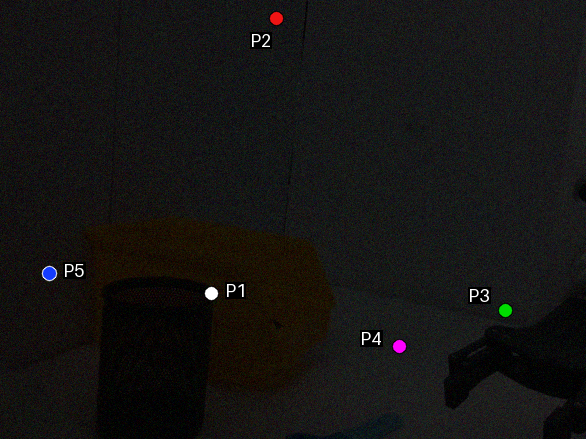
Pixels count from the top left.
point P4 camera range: 66 centimeters
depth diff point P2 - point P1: 40 centimeters
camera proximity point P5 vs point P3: point P5
